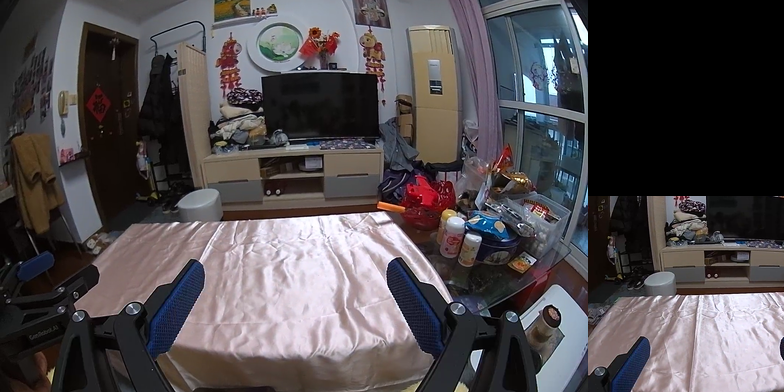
> What's the distance to the pink-draped tabletop @ (742, 332) from the camera position? [metres]
0.50
> Which has the lower depth value, point (721, 268) or point (674, 328)?
point (674, 328)
> what depth is point (727, 247) at
[metres]
1.67
